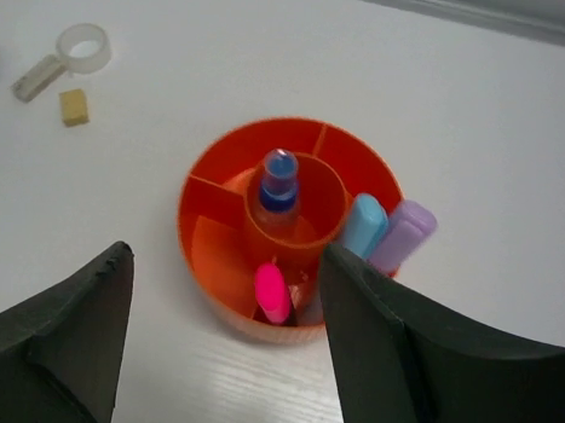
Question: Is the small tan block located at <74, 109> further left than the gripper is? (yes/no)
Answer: yes

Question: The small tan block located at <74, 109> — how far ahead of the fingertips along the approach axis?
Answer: 0.261 m

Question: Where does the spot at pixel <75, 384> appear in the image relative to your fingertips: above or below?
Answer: below

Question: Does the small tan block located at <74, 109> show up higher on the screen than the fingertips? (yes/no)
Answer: yes

